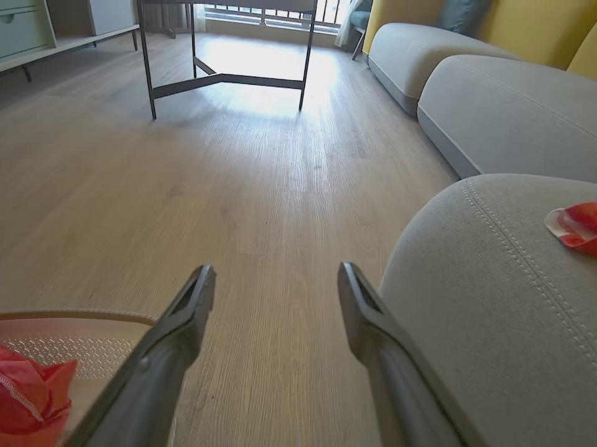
What is the direct line distance between the dark-legged table seen at 222,78 and the seat seen at 510,322? Roughly 146.6 cm.
Along the camera's depth axis, how much farther is the dark-legged table seen at 222,78 than the seat seen at 510,322? By about 114.9 cm.
How much farther than the spot at pixel 227,214 is the spot at pixel 414,116 from the camera? The spot at pixel 414,116 sits 79.7 cm further back.
What depth does the camera see the spot at pixel 557,251 at? The depth is 25.9 cm.
Find the distance between the spot at pixel 588,95 and the camera. About 78.7 cm from the camera.
